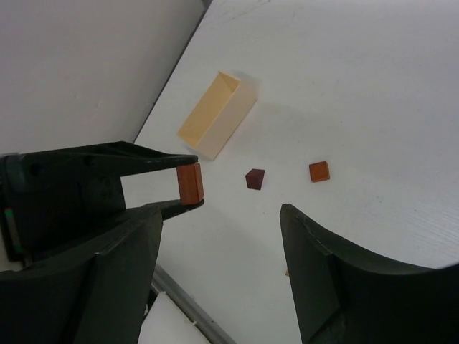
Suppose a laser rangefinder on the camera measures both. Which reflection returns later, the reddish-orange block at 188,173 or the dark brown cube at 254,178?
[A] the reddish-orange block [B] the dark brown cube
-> [B]
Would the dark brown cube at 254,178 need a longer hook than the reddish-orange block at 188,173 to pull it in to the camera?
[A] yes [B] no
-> [A]
